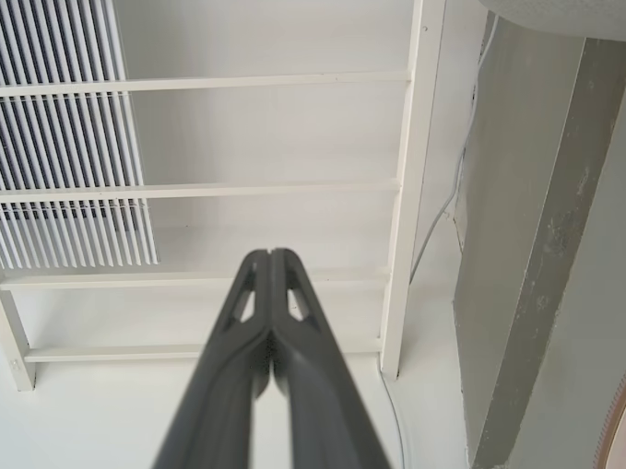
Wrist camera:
(1) Camera distance of the surface at column 255, row 114?
A: 1.978 m
B: 1.003 m
C: 0.508 m
Solution: B
(2) Camera distance of the surface at column 46, row 156?
A: 1.613 m
B: 0.793 m
C: 0.390 m
Solution: B
(3) Camera distance of the surface at column 349, row 3?
A: 0.912 m
B: 0.450 m
C: 0.222 m
Solution: A
(4) Camera distance of the surface at column 168, row 63?
A: 0.282 m
B: 1.687 m
C: 0.512 m
D: 0.929 m
Solution: D
(5) Camera distance of the surface at column 264, row 451?
A: 0.241 m
B: 0.121 m
C: 0.478 m
D: 0.950 m
Solution: D
